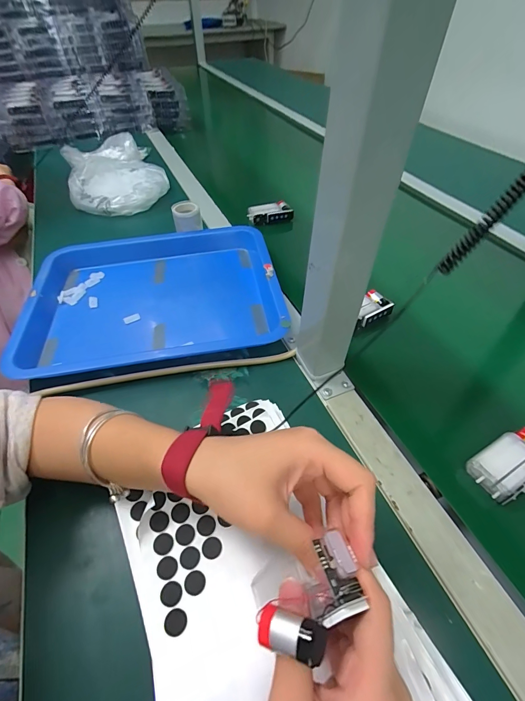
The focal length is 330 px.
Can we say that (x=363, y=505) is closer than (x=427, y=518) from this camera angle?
Yes

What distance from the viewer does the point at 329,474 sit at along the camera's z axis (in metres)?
0.188

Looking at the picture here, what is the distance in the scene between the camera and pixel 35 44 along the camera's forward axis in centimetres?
98.4

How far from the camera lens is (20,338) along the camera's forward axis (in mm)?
404

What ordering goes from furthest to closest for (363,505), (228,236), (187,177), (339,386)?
(187,177), (228,236), (339,386), (363,505)

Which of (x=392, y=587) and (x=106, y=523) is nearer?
(x=392, y=587)

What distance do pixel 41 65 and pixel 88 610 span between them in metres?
1.430

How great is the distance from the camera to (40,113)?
2.869ft

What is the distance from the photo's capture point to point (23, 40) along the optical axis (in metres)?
0.975

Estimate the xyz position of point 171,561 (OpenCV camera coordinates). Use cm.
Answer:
(-6.8, 15.7, 24.8)

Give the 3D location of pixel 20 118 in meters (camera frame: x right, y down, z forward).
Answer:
(-0.660, -0.631, 0.906)

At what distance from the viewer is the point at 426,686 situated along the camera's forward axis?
0.637 feet

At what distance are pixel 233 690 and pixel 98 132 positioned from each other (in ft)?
3.899

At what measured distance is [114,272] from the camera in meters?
0.527

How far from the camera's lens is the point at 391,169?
0.222 m

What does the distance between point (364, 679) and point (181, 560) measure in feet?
0.482

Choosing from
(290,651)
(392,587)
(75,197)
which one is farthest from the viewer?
(75,197)

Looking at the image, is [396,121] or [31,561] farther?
[31,561]

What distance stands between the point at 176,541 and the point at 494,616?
240mm

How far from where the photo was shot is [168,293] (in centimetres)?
49.4

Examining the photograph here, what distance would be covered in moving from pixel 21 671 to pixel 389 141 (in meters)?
0.435

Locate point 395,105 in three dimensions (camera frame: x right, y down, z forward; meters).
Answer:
(0.076, -0.139, 0.190)

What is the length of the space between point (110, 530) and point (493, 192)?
3.804 feet
